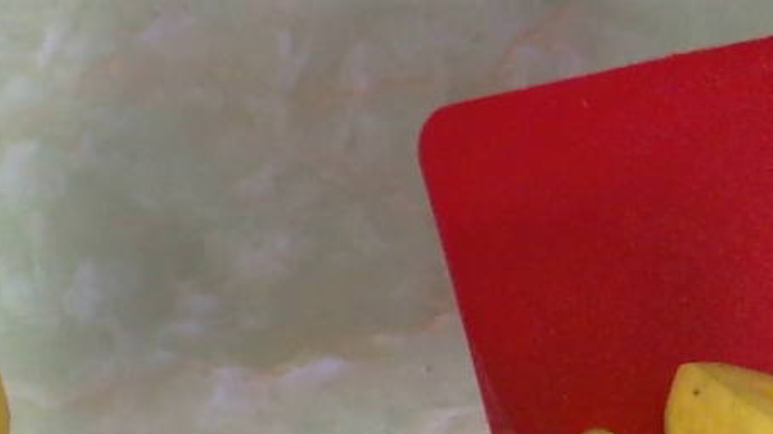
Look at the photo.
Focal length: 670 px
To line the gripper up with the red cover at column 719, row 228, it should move 5.5 centimeters right and 1.6 centimeters up.
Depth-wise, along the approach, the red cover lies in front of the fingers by 1.0 centimeters.
